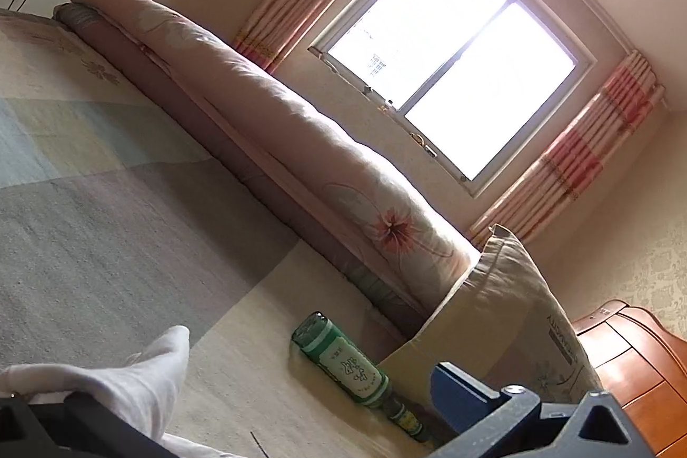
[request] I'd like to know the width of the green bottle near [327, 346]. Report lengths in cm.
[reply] It measures about 5 centimetres.
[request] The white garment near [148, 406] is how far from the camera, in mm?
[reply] Maybe 111 millimetres.
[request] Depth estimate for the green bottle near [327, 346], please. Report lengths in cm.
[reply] Approximately 46 centimetres.
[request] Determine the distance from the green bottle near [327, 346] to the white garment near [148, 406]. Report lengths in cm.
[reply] About 36 centimetres, straight-line.
